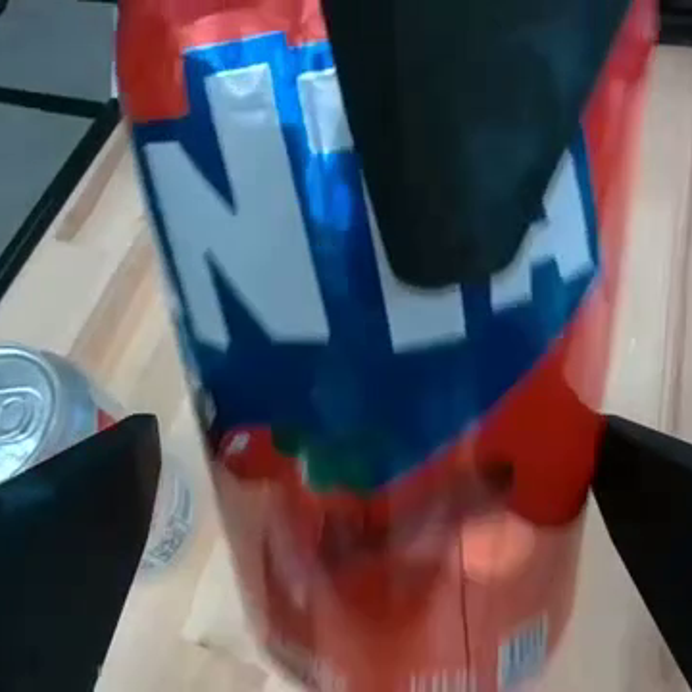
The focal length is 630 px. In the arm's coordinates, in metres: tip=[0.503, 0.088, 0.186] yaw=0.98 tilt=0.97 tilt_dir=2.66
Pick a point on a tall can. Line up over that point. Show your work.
Tall can: at (398, 400)
Going straight down, the gripper lands at: (388, 446)
Error right in the image ≈ 0.003 m
Error up in the image ≈ -0.016 m (measured in the arm's xy plane; from this camera angle, the point appears above the landing spot)
Image right, in the arm's axes = (cos(yaw), sin(yaw)) = (cos(0.98), sin(0.98)) = (0.557, 0.830)
Image up, in the arm's axes = (-sin(yaw), cos(yaw)) = (-0.830, 0.557)
Move = error right × image right + error up × image up = 0.003 × (0.557, 0.830) + (-0.016) × (-0.830, 0.557) = (0.015, -0.006) m
New position = tip + move = (0.503, 0.088) + (0.015, -0.006) = (0.518, 0.082) m
Length of the move = √(0.015² + (-0.006)²) = 0.016 m
Lined up before the move (within 0.02 m)? 0.016 < 0.02, so yes
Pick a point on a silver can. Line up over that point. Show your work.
Silver can: at (6, 404)
Going straight down, the gripper lands at: (388, 446)
Error right in the image ≈ -0.122 m
Error up in the image ≈ 0.047 m
Image right, in the arm's axes = (cos(yaw), sin(yaw)) = (cos(0.98), sin(0.98)) = (0.557, 0.830)
Image up, in the arm's axes = (-sin(yaw), cos(yaw)) = (-0.830, 0.557)
Move = error right × image right + error up × image up = -0.122 × (0.557, 0.830) + 0.047 × (-0.830, 0.557) = (-0.107, -0.075) m
New position = tip + move = (0.503, 0.088) + (-0.107, -0.075) = (0.396, 0.013) m
Length of the move = √((-0.107)² + (-0.075)²) = 0.131 m
Lined up before the move (within 0.02 m)? 0.131 ≥ 0.02, so no
